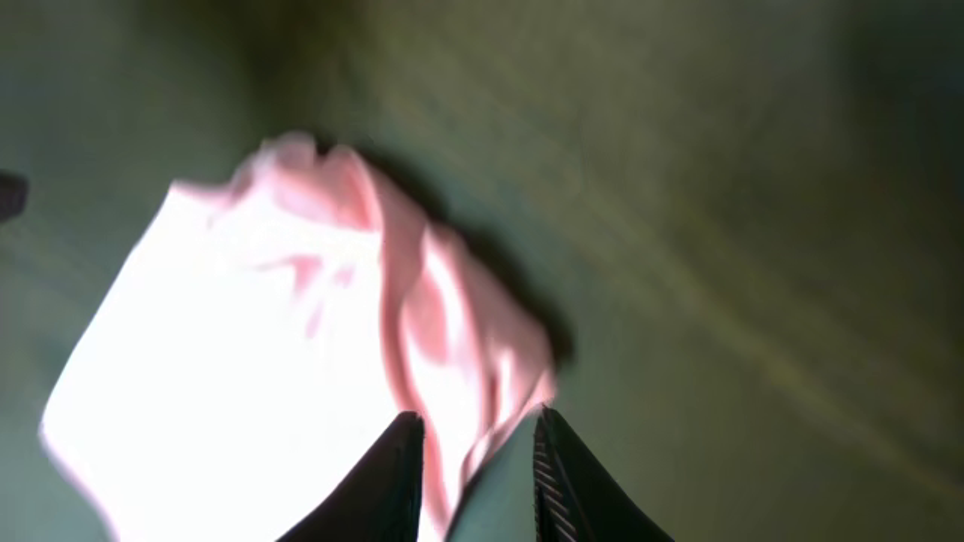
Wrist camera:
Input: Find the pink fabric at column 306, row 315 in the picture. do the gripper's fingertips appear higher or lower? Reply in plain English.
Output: In the picture, the gripper's fingertips appear lower than the pink fabric at column 306, row 315.
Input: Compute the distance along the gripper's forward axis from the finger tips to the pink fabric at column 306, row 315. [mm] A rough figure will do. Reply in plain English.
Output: Looking down the gripper's axis, the fingertips are behind the pink fabric at column 306, row 315 by 132 mm.
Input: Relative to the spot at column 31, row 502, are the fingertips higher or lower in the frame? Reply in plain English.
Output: In the frame, the fingertips appear higher than the spot at column 31, row 502.
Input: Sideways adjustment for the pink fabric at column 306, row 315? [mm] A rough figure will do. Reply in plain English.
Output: The arm's lateral step to align the jaws with the pink fabric at column 306, row 315 is 83 mm to the left.
